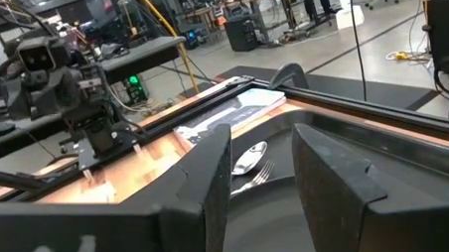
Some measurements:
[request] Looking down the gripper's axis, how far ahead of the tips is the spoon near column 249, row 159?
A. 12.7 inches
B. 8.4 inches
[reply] A
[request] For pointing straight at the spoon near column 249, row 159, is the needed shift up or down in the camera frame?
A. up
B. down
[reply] B
